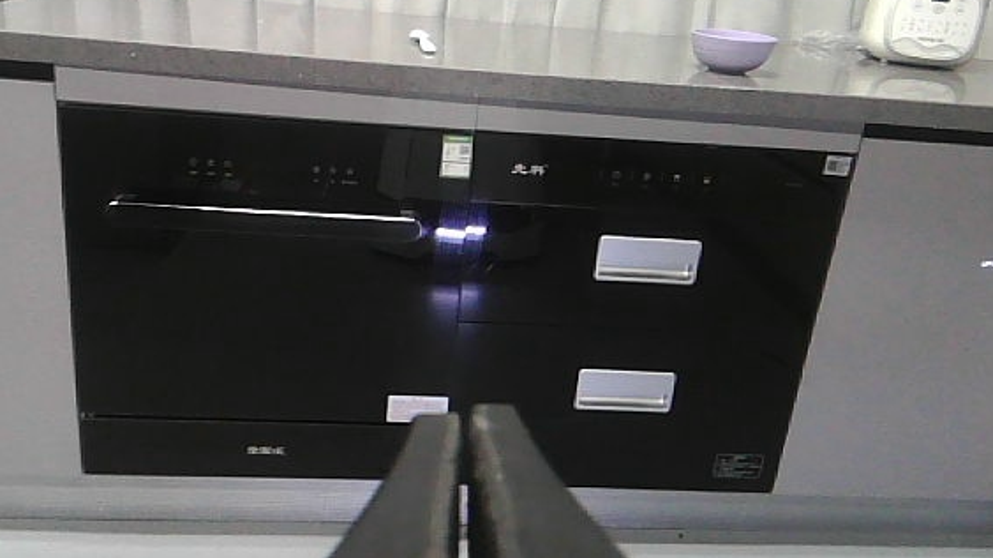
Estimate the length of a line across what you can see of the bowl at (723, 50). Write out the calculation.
Real size ≈ 11.0 cm
Edge pixels: (694, 48), (768, 54)
Size in pixels = √((768 - 694)² + (54 - 48)²) = 74 px
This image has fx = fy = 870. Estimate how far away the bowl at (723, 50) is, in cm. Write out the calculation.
Depth = focal length · real size / size in pixels = 870 · 11.0 / 74 = 129.3 cm
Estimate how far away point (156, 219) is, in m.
1.260
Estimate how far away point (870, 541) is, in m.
1.609
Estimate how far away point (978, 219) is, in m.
1.373
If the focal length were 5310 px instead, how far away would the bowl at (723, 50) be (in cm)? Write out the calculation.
Depth = focal length · real size / size in pixels = 5310 · 11.0 / 74 = 789.3 cm
